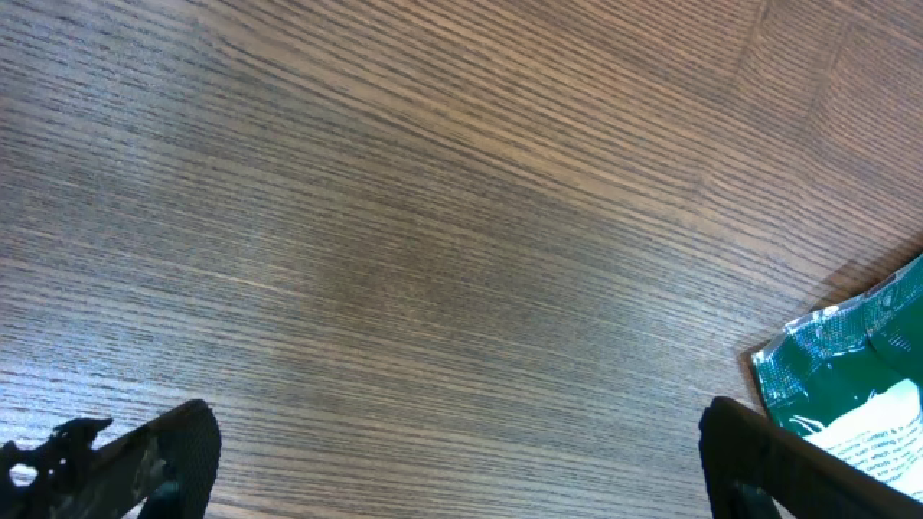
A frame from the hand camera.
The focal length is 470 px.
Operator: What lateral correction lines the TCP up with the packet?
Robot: Right: 15.0 centimeters.
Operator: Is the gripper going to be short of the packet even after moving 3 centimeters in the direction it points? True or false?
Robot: True.
